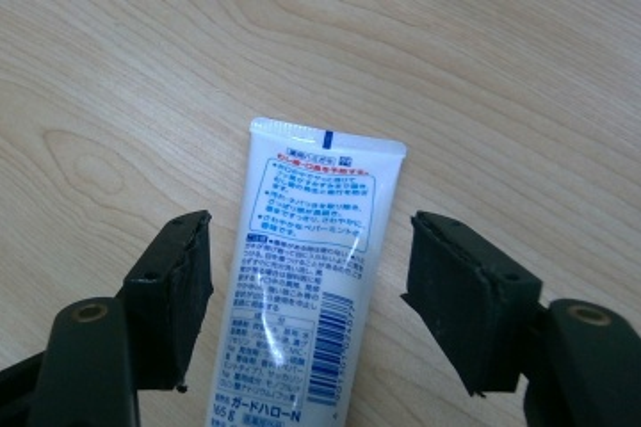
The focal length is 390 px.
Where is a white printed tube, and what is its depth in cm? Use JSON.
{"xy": [323, 173], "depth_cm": 15.0}
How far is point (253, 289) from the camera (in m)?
0.123
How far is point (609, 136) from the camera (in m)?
0.156
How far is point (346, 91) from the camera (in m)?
0.164
